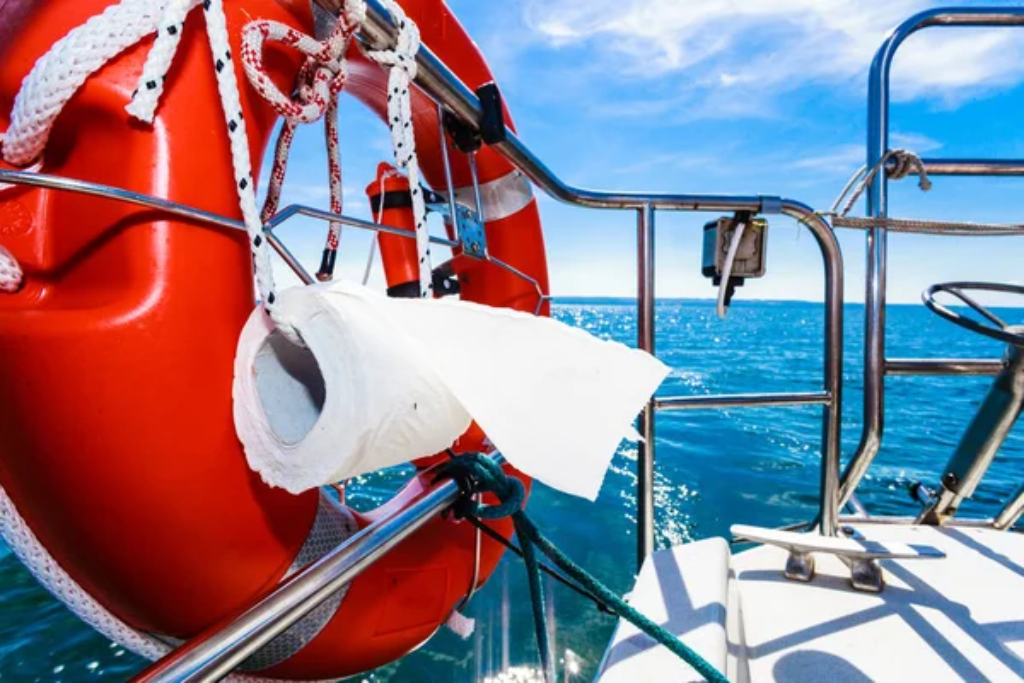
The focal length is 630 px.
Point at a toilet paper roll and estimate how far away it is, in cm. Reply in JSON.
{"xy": [429, 388], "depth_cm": 35.5}
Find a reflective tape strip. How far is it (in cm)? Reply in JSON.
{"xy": [499, 197], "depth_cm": 89.7}
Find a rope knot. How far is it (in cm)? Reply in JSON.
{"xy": [311, 72], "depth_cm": 52.5}
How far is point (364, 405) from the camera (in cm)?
35.5
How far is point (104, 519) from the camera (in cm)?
43.7
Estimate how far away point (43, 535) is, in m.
0.457
